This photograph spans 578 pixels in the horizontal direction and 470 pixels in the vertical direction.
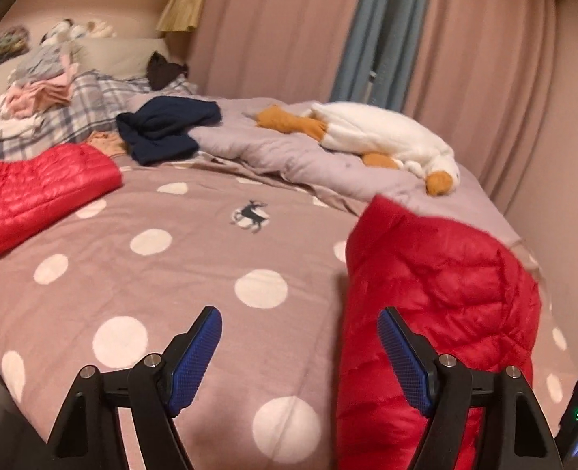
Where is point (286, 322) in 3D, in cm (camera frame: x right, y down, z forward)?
(-0.4, 10.6, 29.1)

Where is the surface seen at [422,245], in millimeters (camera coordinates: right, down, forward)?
(117, 8, 198)

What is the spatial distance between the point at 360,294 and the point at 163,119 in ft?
2.38

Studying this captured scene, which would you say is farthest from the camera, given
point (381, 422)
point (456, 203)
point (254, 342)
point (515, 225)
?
point (515, 225)

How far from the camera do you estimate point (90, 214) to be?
0.37 metres

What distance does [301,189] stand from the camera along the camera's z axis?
23.02 inches

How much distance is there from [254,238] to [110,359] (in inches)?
11.43

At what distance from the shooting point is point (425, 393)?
57 mm

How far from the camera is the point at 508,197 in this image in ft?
3.54

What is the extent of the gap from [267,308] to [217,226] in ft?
0.61

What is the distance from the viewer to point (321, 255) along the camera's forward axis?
41.4 cm

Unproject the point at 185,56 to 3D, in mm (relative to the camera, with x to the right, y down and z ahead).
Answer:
(-719, -1221, 1283)

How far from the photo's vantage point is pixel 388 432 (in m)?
0.12

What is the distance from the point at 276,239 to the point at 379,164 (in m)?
0.44

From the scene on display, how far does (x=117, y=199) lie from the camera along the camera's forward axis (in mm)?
429

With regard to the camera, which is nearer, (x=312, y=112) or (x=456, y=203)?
(x=456, y=203)

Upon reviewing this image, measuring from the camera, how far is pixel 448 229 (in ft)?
0.63

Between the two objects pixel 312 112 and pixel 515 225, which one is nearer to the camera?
pixel 312 112

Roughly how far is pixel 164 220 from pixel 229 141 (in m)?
0.37

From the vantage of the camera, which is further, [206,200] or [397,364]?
[206,200]

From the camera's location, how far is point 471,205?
2.245 ft

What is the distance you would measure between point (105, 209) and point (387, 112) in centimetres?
85.6

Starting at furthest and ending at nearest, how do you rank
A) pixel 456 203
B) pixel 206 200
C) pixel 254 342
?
pixel 456 203
pixel 206 200
pixel 254 342
